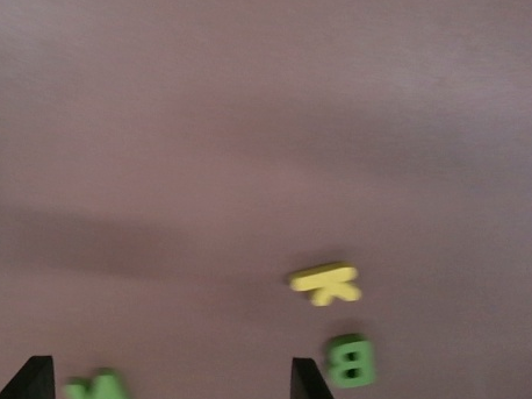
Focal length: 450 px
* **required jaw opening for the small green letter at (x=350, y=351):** 1.0 inches
